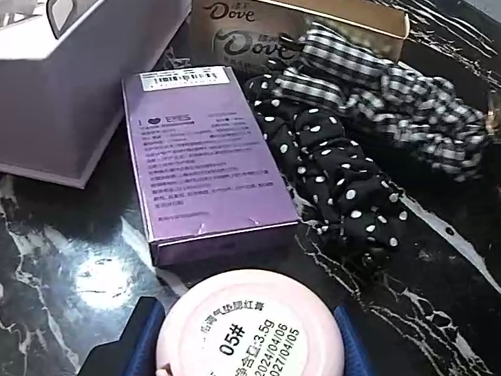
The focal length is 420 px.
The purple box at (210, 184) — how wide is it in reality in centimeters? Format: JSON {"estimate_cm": 4.9}
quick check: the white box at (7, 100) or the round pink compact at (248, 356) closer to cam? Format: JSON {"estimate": "round pink compact"}
